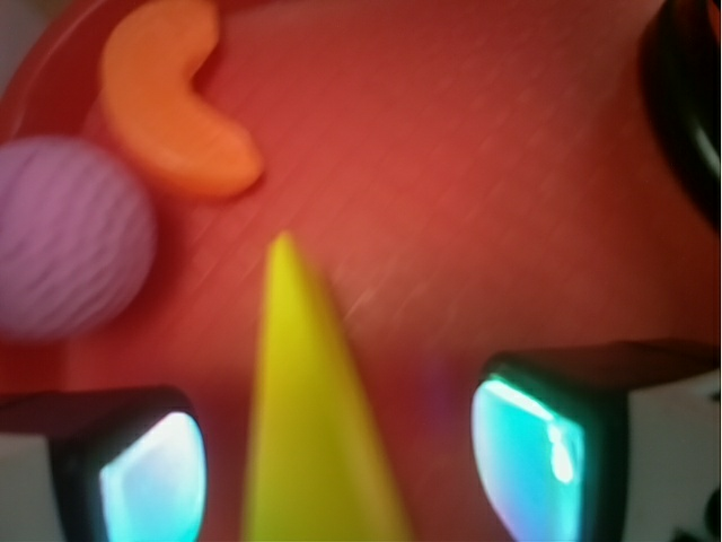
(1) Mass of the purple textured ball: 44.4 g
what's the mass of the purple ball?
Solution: 44.4 g
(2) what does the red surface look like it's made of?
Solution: plastic, by the look of it
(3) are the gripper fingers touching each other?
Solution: no, they're apart
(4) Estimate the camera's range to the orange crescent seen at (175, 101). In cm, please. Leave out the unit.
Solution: 8.5
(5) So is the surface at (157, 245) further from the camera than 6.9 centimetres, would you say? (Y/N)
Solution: Y
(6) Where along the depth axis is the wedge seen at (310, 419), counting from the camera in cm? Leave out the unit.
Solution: 5.2
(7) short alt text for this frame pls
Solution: Gripper over colorful objects on red surface
